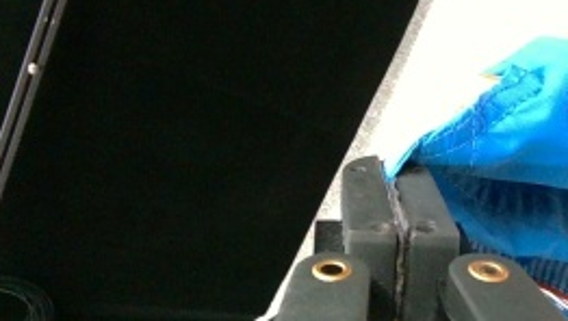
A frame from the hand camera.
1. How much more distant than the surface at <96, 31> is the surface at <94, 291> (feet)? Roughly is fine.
~1 ft
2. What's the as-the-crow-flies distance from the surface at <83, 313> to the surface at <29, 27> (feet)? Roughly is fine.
~3 ft
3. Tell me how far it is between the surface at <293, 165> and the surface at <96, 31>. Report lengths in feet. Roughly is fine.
~2 ft
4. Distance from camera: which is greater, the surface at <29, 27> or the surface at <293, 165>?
the surface at <293, 165>
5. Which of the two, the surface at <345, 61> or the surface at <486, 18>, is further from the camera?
the surface at <345, 61>
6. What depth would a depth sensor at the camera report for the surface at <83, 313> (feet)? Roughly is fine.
~5 ft
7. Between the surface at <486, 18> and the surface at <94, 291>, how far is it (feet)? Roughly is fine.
~4 ft
